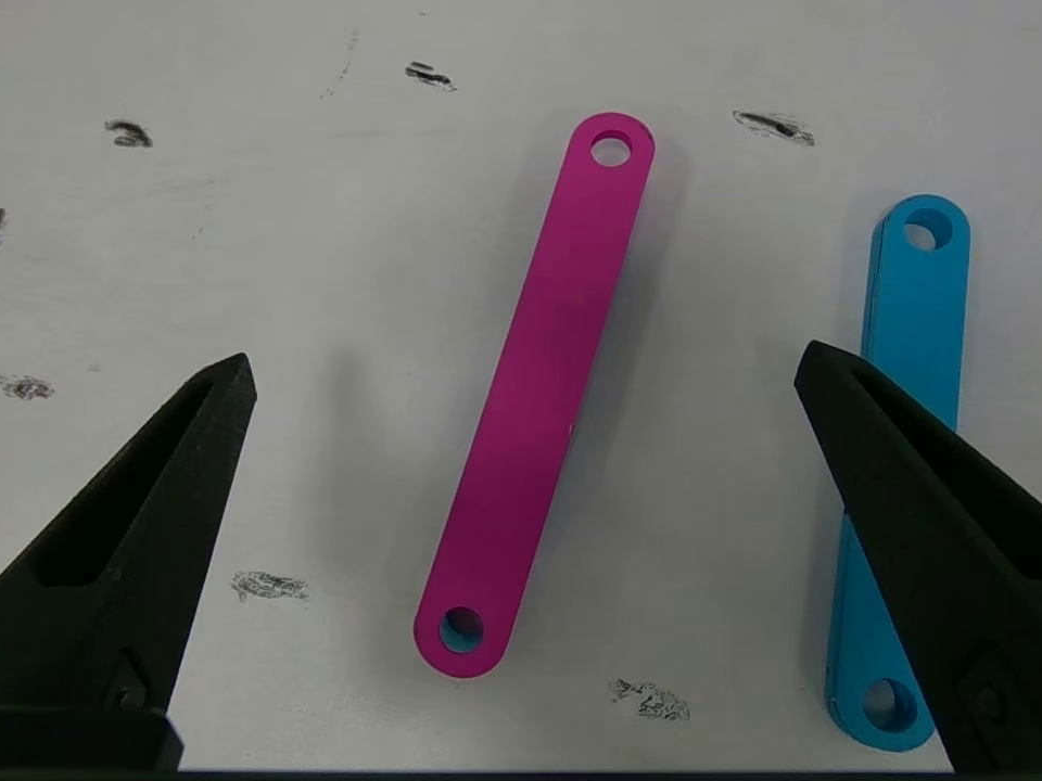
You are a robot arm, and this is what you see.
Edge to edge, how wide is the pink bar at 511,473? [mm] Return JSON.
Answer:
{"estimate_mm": 20}
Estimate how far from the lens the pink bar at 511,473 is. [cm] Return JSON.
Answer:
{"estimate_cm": 15.0}
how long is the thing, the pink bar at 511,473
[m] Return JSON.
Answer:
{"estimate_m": 0.130}
